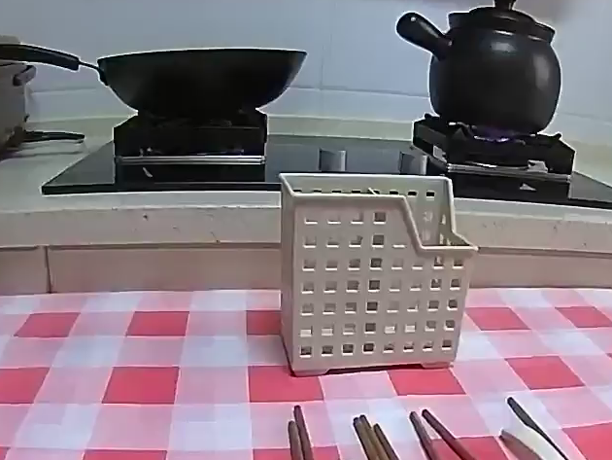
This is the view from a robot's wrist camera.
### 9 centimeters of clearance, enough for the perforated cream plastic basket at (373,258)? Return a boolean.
False

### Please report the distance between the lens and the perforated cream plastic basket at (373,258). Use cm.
Around 45.2 centimeters.

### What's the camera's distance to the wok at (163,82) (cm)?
It's roughly 71.3 centimeters from the lens.

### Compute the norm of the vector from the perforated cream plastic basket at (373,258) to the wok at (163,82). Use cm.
Around 45.5 centimeters.

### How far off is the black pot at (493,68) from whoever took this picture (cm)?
Close to 80.4 centimeters.

